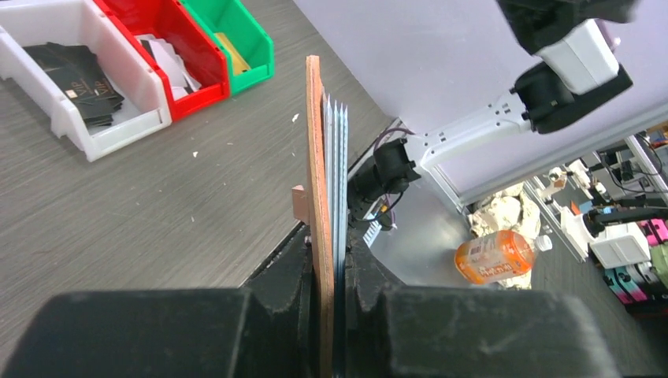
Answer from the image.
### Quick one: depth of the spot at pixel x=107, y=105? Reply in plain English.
In this image, the depth of the spot at pixel x=107, y=105 is roughly 45.6 centimeters.

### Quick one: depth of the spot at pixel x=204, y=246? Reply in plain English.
In this image, the depth of the spot at pixel x=204, y=246 is roughly 47.4 centimeters.

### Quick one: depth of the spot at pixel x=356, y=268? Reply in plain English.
In this image, the depth of the spot at pixel x=356, y=268 is roughly 9.4 centimeters.

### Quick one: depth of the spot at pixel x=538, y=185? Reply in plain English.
In this image, the depth of the spot at pixel x=538, y=185 is roughly 130.9 centimeters.

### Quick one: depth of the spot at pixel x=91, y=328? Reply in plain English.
In this image, the depth of the spot at pixel x=91, y=328 is roughly 3.2 centimeters.

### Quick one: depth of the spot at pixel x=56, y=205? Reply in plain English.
In this image, the depth of the spot at pixel x=56, y=205 is roughly 38.8 centimeters.

